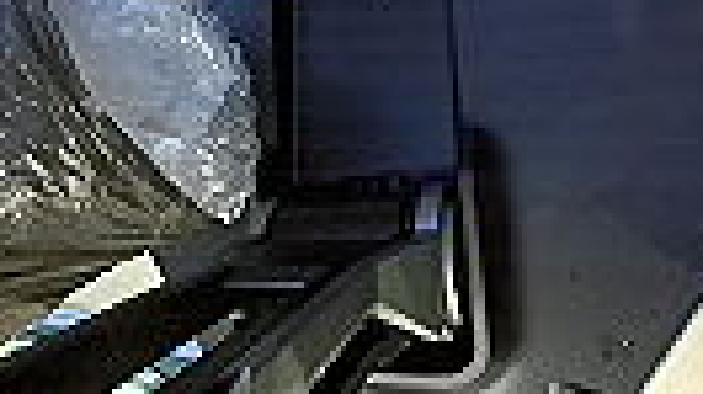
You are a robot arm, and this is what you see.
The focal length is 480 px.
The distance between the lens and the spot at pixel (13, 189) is 10.7 in.
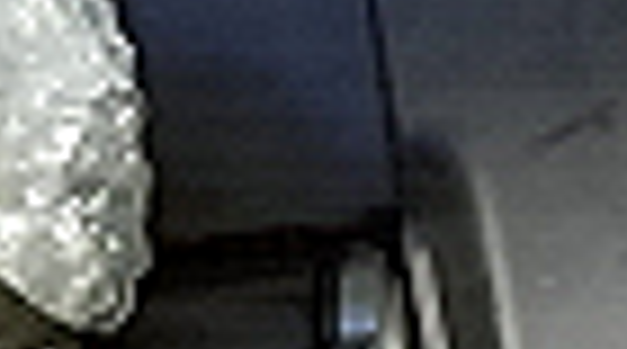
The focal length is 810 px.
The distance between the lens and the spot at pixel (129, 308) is 14.6 in.
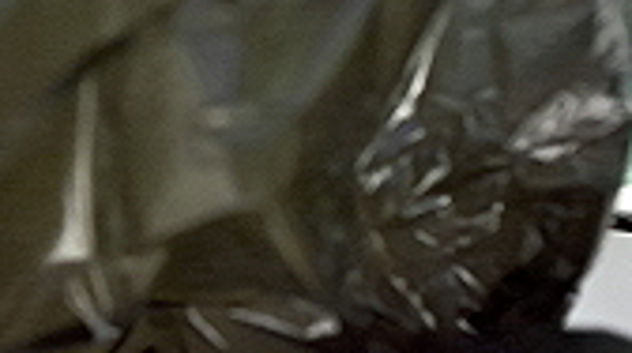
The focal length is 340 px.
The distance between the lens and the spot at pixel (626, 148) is 5.4 in.
